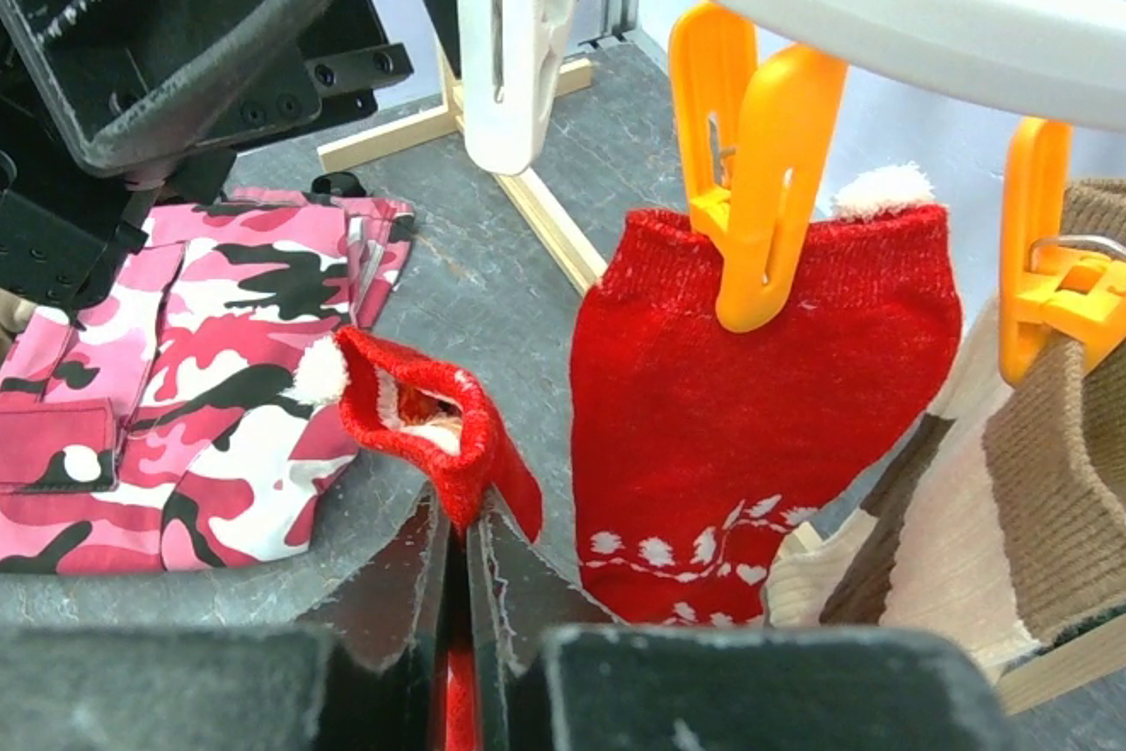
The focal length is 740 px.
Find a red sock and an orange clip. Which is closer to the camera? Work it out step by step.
Red sock: at (735, 424), depth ~ 17.4 cm
Orange clip: at (775, 191), depth ~ 12.3 cm
Comparison: 12.3 < 17.4
Answer: orange clip
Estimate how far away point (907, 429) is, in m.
0.180
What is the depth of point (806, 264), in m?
0.140
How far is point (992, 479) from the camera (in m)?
0.158
